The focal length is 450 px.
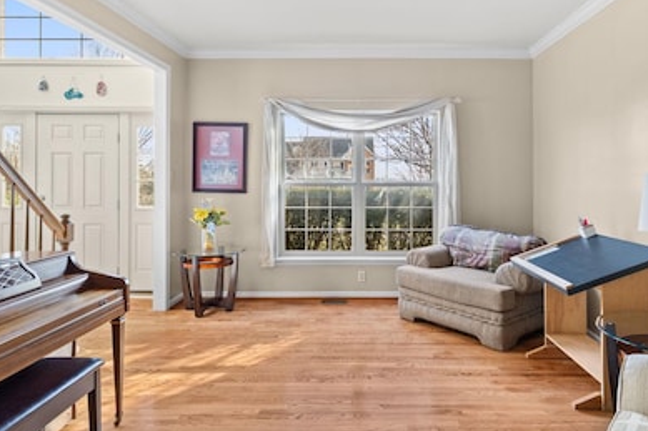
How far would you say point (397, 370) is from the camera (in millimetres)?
3007

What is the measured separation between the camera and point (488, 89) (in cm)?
432

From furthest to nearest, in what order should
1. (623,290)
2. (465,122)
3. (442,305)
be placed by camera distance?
(465,122) → (442,305) → (623,290)

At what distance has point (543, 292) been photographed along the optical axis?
315cm

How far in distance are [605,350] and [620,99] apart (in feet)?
5.45

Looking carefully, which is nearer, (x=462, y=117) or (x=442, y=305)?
(x=442, y=305)

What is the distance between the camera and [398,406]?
2.55 metres

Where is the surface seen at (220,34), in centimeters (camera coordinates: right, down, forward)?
(-91, -168, 421)

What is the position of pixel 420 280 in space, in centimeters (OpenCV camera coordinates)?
(85, 55, 381)

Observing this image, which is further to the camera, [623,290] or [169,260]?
[169,260]

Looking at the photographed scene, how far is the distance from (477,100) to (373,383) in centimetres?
296

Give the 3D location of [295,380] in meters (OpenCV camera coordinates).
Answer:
(-0.15, 1.02, 2.96)

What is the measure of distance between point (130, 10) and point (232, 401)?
9.80ft

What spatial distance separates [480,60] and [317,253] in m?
2.63

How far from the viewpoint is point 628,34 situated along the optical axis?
2627 mm

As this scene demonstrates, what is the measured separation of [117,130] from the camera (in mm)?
5077

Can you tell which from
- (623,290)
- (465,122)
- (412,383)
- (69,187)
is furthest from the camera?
(69,187)

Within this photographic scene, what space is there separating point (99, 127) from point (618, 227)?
5007mm

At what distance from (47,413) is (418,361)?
6.81ft

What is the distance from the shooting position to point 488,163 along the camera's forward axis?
173 inches

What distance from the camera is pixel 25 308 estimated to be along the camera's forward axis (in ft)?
6.95

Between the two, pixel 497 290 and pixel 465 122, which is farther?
pixel 465 122

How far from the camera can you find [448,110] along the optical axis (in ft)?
14.2
